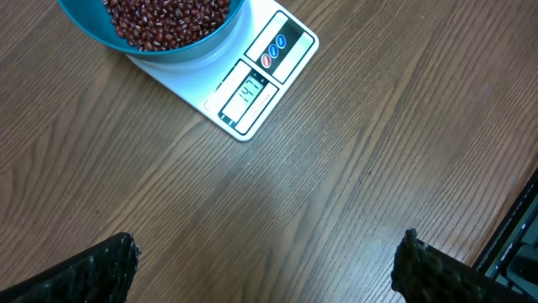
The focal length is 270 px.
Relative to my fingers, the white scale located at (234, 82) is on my left.
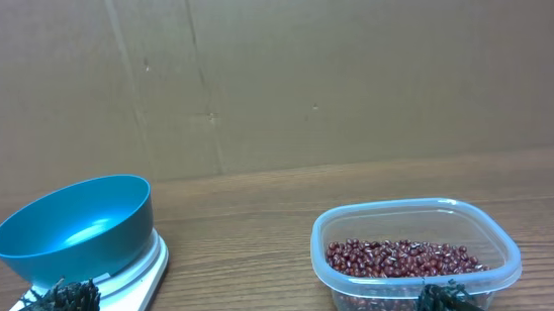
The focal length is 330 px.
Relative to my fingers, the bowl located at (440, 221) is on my right.
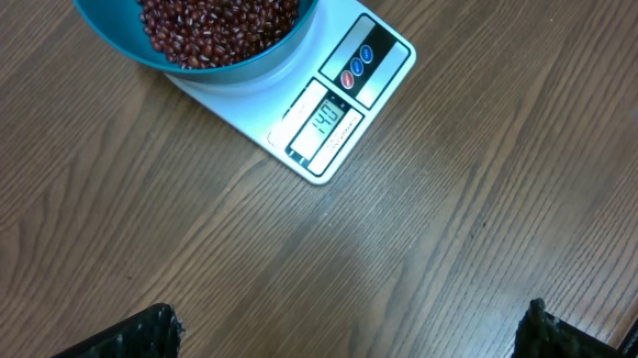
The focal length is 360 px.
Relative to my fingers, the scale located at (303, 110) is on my left.
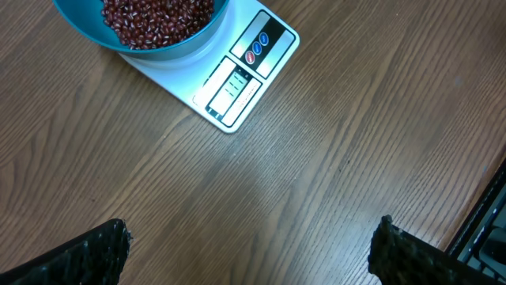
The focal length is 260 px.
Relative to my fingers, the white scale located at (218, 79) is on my left.
